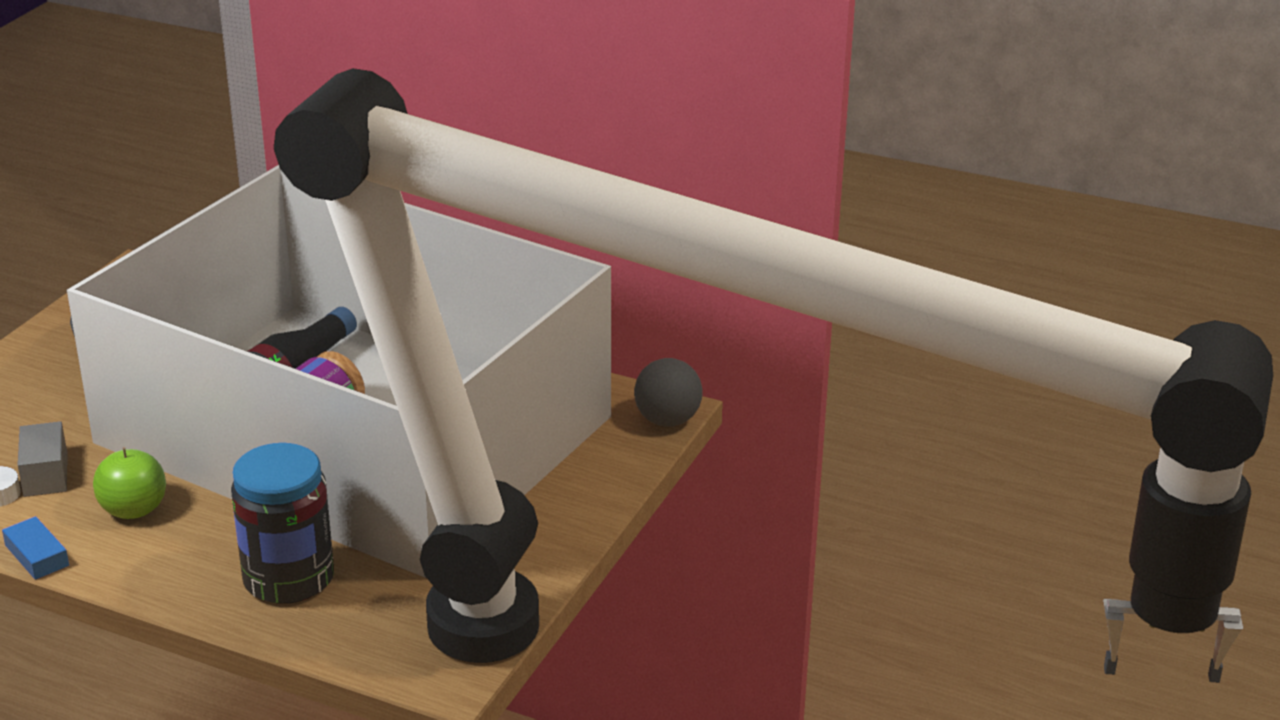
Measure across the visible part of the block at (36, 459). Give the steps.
Physical size: about 4.3 cm
Edges: (18, 462), (66, 456)
Size in pixels = sqrt((66 - 18)^2 + (462 - 456)^2) = 48 px
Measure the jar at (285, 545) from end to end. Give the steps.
Physical size: about 13.7 cm
Edges: (273, 443), (292, 602)
Size in pixels = sqrt((292 - 273)^2 + (602 - 443)^2) = 160 px
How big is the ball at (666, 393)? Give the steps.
Physical size: about 6.5 cm
Edges: (644, 416), (692, 368)
Size in pixels = sqrt((692 - 644)^2 + (416 - 368)^2) = 68 px
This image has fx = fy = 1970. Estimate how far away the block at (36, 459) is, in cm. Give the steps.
Depth = focal length * physical size / size in pixels = 1970 * 4.3 / 48 = 176.5 cm
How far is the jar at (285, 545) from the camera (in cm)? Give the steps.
Depth = focal length * physical size / size in pixels = 1970 * 13.7 / 160 = 168.7 cm
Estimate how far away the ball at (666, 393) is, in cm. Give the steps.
Depth = focal length * physical size / size in pixels = 1970 * 6.5 / 68 = 188.3 cm
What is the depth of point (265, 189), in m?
2.003
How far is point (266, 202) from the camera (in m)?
2.011
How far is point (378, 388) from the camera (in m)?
1.971
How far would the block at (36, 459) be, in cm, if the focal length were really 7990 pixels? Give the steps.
Depth = focal length * physical size / size in pixels = 7990 * 4.3 / 48 = 715.8 cm
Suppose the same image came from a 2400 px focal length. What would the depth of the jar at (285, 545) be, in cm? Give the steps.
Depth = focal length * physical size / size in pixels = 2400 * 13.7 / 160 = 205.5 cm
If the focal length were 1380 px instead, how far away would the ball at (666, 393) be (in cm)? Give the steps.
Depth = focal length * physical size / size in pixels = 1380 * 6.5 / 68 = 131.9 cm
